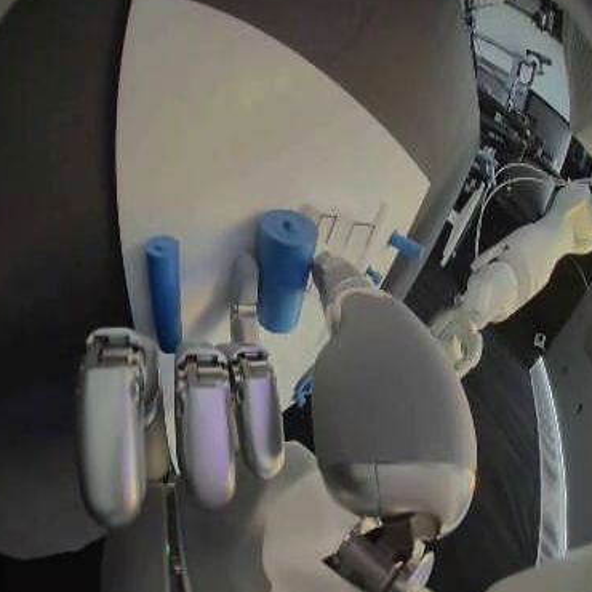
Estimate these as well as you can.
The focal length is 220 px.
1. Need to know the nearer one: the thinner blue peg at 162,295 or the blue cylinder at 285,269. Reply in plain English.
Comparing the thinner blue peg at 162,295 and the blue cylinder at 285,269, the smaller distance from the camera belongs to the thinner blue peg.
